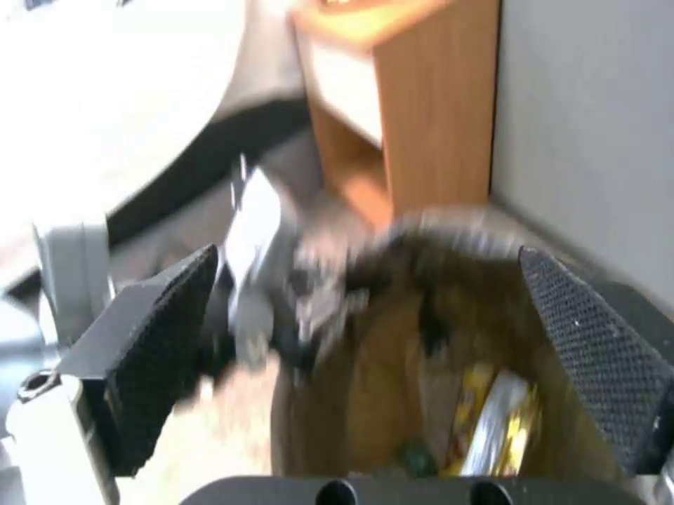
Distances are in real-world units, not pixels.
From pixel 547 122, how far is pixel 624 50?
0.178 m

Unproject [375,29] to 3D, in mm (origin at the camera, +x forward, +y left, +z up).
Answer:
(609, -69, 297)

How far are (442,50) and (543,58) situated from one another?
19.5 cm

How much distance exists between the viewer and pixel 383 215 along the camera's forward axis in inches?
35.93

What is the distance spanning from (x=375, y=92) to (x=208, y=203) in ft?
1.683

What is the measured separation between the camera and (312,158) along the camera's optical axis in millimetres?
1043

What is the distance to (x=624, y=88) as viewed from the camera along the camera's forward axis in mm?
552

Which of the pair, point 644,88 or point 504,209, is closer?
point 644,88

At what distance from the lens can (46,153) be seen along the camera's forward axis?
67.1 cm

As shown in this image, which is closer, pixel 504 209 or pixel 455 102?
pixel 455 102

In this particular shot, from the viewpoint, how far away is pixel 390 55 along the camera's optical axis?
0.601m

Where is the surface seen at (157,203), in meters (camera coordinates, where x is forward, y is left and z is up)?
(0.845, 0.445, 0.088)

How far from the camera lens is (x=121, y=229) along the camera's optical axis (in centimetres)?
82.0

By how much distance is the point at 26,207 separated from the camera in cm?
68.2

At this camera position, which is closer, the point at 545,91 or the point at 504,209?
the point at 545,91

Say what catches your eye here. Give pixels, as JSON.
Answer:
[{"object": "yellow wrapper", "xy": [491, 422]}]

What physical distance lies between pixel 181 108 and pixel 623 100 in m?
0.838

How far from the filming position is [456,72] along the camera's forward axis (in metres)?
0.686
